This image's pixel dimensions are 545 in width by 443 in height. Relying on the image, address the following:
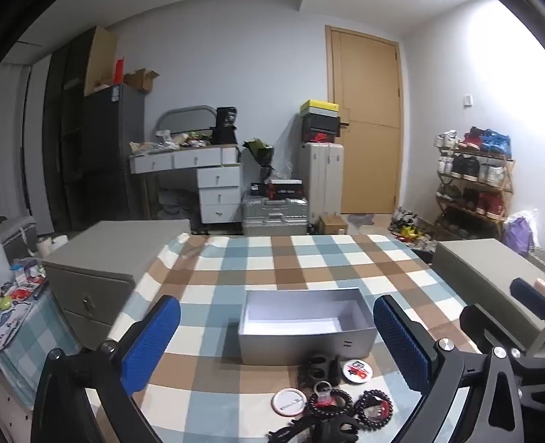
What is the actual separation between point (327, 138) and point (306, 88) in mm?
665

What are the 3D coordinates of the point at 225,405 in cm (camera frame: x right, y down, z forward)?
(-5.7, 21.7, 19.9)

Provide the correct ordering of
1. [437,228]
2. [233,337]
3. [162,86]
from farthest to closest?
[162,86], [437,228], [233,337]

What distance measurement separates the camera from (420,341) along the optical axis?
62 millimetres

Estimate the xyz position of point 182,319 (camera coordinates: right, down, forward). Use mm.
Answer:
(-158, 168, 348)

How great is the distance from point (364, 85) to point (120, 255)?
251.2 cm

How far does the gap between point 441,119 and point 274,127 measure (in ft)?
5.38

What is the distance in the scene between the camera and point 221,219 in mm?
1852

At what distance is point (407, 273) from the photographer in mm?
472

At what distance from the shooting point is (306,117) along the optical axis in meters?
1.81

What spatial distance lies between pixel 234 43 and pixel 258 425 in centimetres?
257.8

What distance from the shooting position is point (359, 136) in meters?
2.13

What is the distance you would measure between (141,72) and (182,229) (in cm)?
203.9

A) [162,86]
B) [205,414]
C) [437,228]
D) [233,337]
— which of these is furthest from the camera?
[162,86]

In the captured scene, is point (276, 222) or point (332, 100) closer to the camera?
point (276, 222)

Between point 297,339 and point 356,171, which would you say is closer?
point 297,339

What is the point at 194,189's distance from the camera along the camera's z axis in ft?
6.97

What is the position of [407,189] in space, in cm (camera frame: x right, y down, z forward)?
(153.3, -38.5, 223.8)

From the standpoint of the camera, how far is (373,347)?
11.06 inches

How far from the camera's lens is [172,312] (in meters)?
0.09

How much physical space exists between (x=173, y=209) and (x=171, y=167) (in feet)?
1.38

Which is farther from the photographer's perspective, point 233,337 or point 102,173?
point 102,173

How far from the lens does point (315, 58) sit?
72.41 inches
